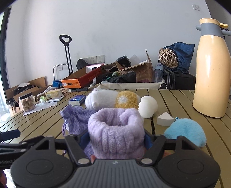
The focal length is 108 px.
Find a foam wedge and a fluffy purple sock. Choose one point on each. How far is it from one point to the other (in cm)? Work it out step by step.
Foam wedge: pixel (164, 119), depth ~ 24.4 cm
Fluffy purple sock: pixel (115, 130), depth ~ 10.2 cm
Gap across the image ~ 12.0 cm
Depth gap = 24.4 - 10.2 = 14.2 cm
Distance = sqrt(gap across the image**2 + depth gap**2) = sqrt(12.0**2 + 14.2**2) = 18.6 cm
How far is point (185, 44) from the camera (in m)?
0.709
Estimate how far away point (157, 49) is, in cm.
94.0
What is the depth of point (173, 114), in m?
0.295
